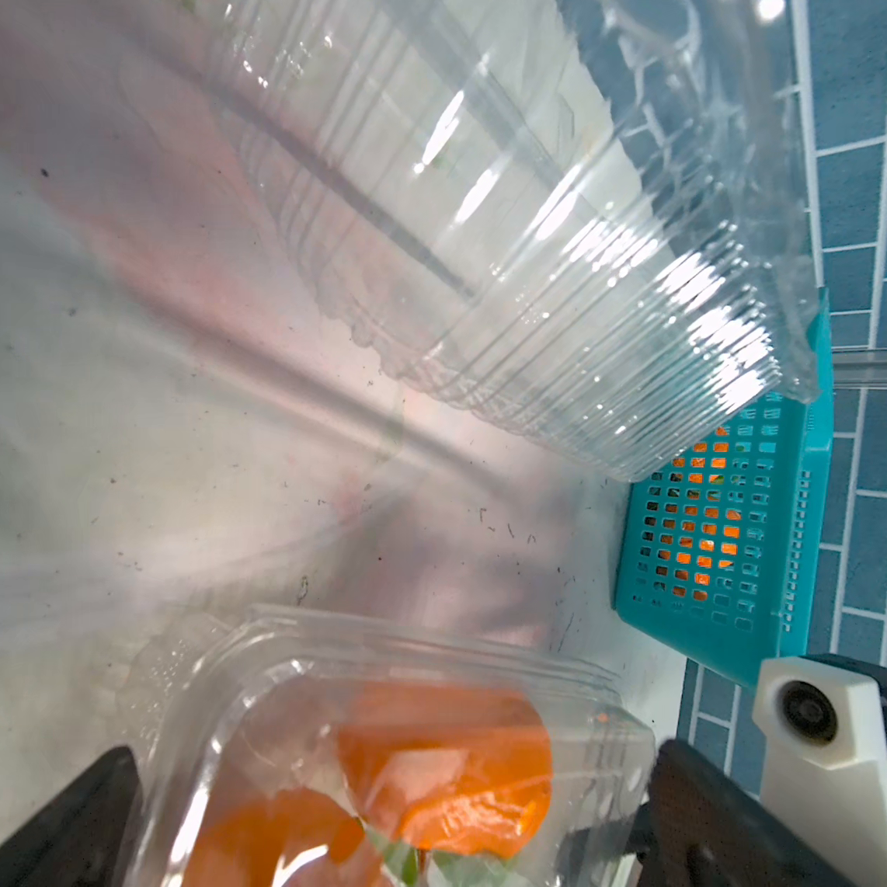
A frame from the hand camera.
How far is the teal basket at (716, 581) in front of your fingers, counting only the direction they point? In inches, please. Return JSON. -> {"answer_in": 8.1}
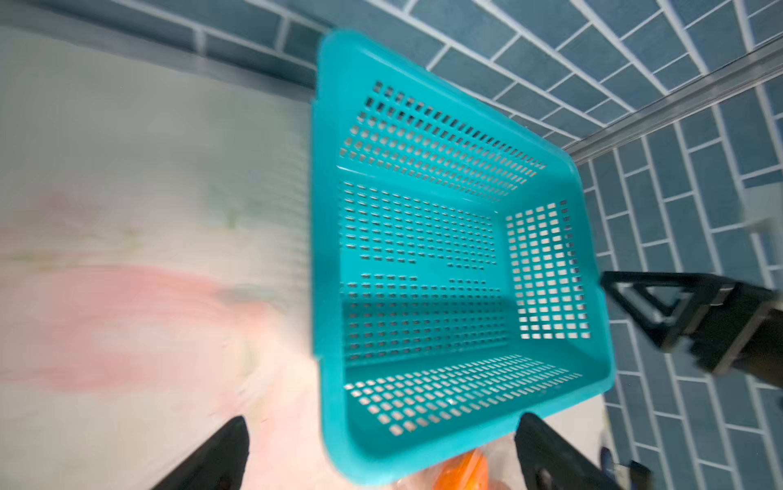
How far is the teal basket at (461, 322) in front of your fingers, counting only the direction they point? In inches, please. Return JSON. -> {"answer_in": 8.3}
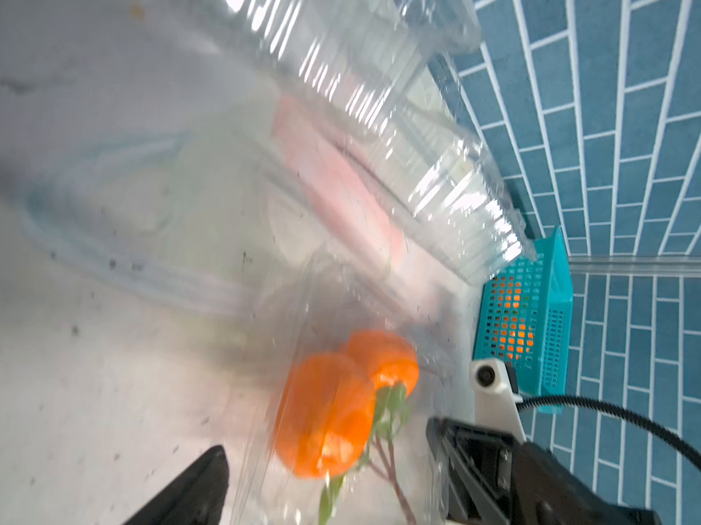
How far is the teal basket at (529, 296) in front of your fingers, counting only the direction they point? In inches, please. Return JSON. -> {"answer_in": 12.8}
